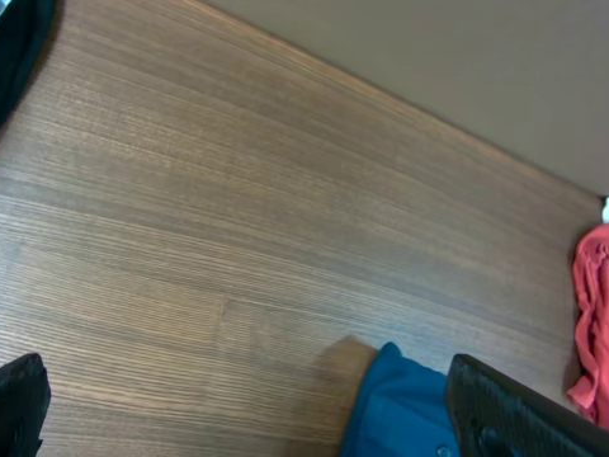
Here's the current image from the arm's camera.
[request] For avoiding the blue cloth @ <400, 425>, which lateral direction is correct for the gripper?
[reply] left
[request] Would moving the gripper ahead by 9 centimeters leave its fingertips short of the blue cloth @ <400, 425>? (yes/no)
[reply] yes
